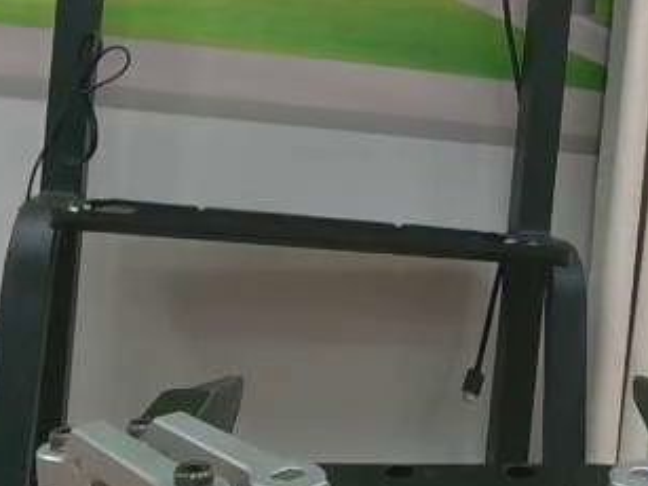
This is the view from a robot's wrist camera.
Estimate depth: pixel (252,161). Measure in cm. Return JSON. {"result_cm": 103.7}
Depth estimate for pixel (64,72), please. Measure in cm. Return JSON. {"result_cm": 86.1}
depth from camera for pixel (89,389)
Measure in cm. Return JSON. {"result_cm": 104.7}
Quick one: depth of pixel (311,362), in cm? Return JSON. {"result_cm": 106.5}
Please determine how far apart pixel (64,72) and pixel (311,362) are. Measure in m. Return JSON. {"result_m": 0.459}
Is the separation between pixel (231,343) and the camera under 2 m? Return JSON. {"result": true}
